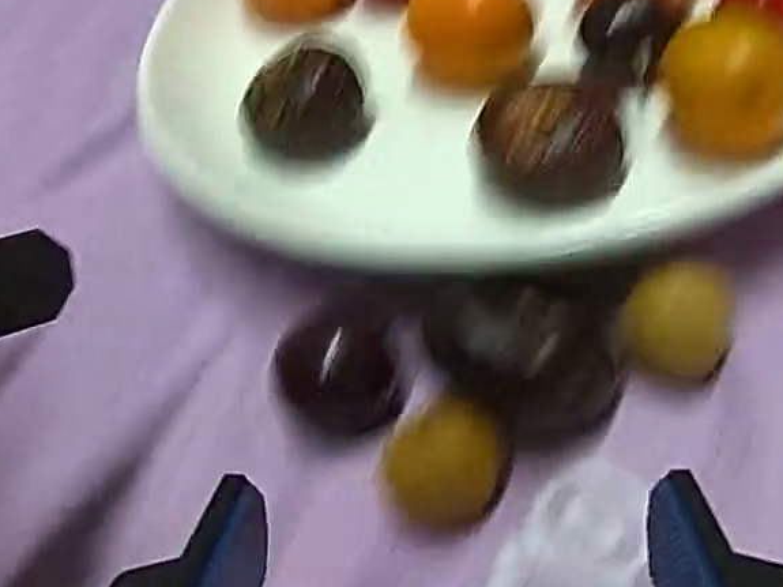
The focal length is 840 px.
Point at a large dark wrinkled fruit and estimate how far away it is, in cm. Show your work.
Pixel: (304, 105)
Edges: (256, 139), (359, 75)
Apparent size = sqrt((359 - 256)^2 + (139 - 75)^2) = 121 px
Actual size: about 3.5 cm
Distance from the camera = focal length * actual size / apparent size = 840 * 3.5 / 121 = 24.3 cm
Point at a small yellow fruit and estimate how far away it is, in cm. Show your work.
Pixel: (681, 308)
Edges: (678, 262), (678, 380)
Apparent size = 380 - 262 = 118 px
Actual size: about 2.5 cm
Distance from the camera = focal length * actual size / apparent size = 840 * 2.5 / 118 = 17.8 cm
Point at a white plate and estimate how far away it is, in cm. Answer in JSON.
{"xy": [409, 204], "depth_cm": 22.5}
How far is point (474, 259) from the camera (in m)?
0.172
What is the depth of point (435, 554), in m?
0.167
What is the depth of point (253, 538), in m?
0.114
